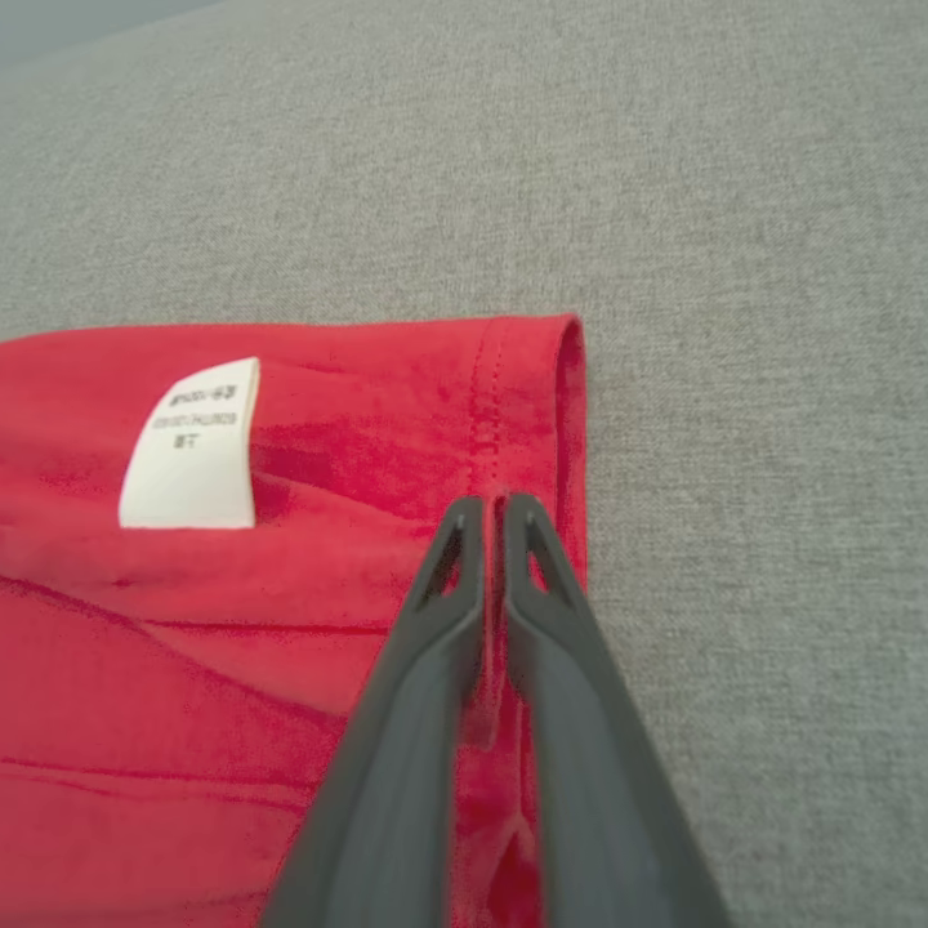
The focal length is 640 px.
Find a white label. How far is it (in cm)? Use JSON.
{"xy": [188, 491], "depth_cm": 12.2}
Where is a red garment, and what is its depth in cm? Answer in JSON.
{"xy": [107, 681], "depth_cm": 13.4}
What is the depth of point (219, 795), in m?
0.12
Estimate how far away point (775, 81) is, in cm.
18.0
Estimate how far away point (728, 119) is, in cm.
17.6
